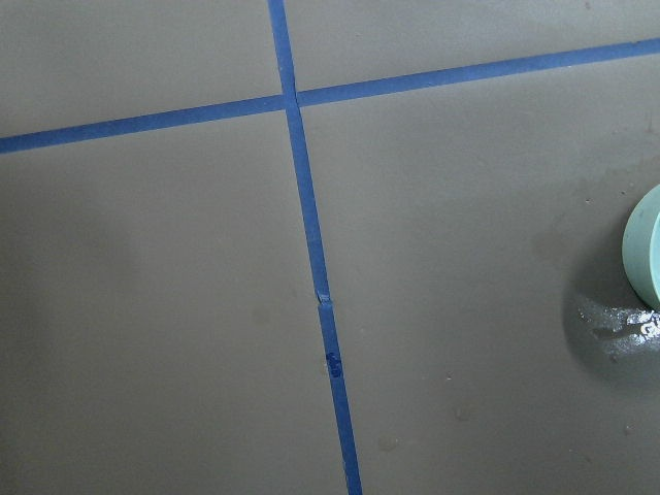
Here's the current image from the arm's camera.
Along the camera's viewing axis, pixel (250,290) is 32.0 centimeters out.
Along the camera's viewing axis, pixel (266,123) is 31.2 centimeters out.
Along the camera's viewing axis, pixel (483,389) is 33.3 centimeters out.
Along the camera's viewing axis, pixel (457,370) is 33.2 centimeters out.
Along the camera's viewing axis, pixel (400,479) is 33.6 centimeters out.
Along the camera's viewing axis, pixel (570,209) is 32.6 centimeters out.
